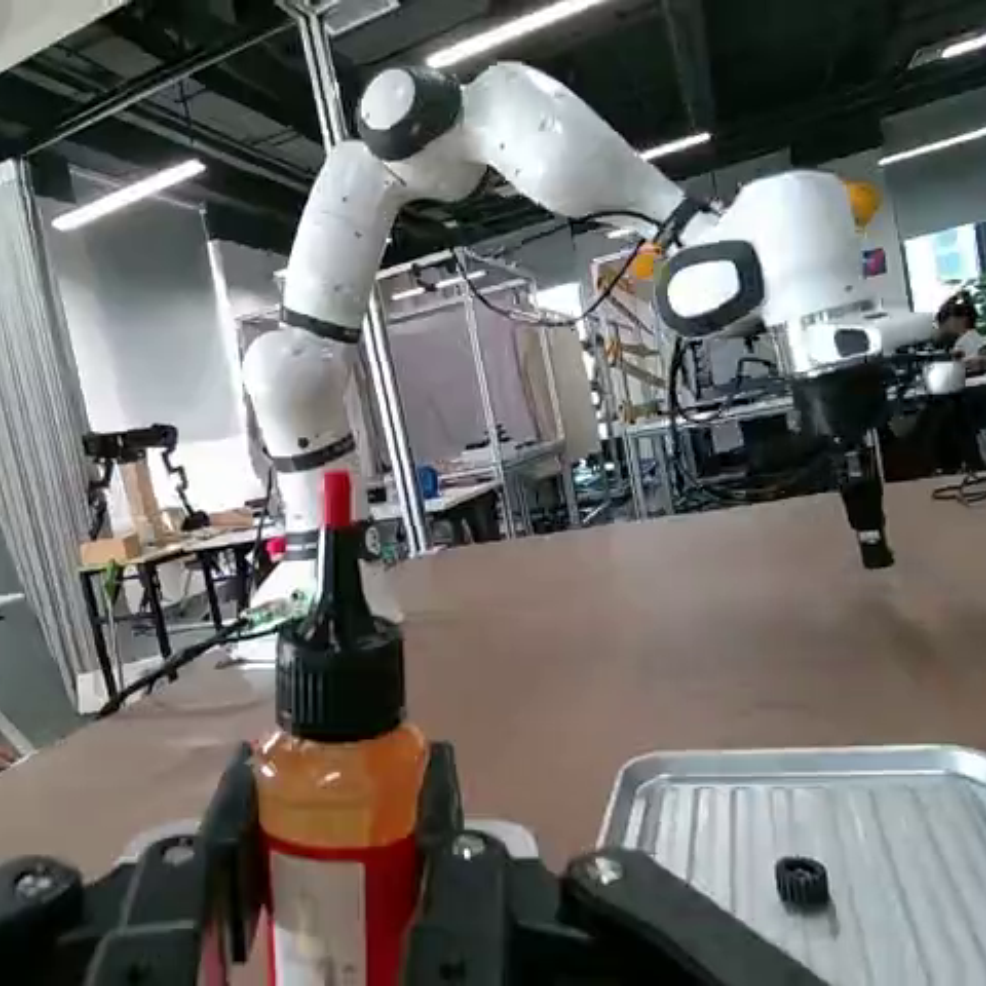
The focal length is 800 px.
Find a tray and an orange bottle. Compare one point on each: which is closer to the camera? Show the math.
Tray: at (927, 832), depth ≈ 38.1 cm
Orange bottle: at (342, 765), depth ≈ 12.5 cm
Comparison: 12.5 < 38.1
Closer to the camera: orange bottle
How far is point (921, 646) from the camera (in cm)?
62.0
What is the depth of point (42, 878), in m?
0.104
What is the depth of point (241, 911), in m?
0.122
